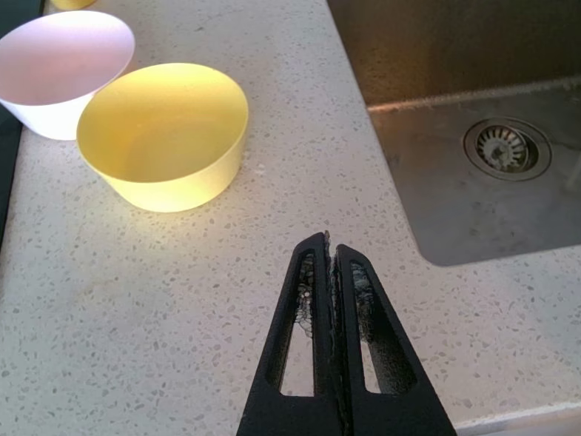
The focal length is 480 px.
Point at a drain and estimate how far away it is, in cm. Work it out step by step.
Position in the image: (507, 149)
Edges: (465, 149), (550, 149)
Apparent size = 550 - 465 = 85 px
Real size ≈ 11.4 cm
Depth = focal length × real size / apparent size = 480 × 11.4 / 85 = 64.4 cm
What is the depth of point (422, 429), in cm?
8.1
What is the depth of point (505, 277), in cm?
31.3
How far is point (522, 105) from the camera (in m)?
0.695
